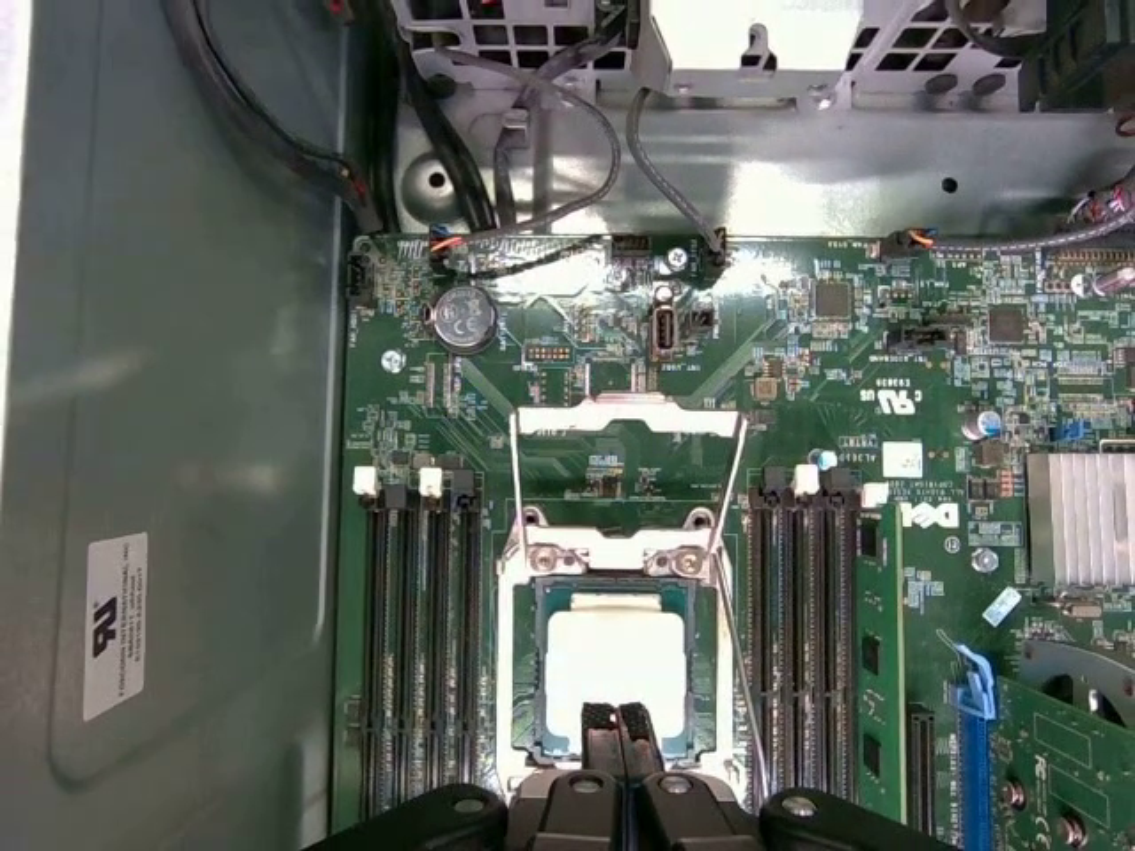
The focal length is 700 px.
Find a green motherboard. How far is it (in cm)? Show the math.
Location: (900, 389)
Endpoints: (339, 535), (1033, 546)
Size in pixels = sqrt((1033 - 339)^2 + (546 - 535)^2) = 694 px
Real size ≈ 22.6 cm
Depth = focal length * real size / size in pixels = 700 * 22.6 / 694 = 22.8 cm
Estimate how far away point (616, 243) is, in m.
0.232
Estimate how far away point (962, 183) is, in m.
0.249
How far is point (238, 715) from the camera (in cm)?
17.0
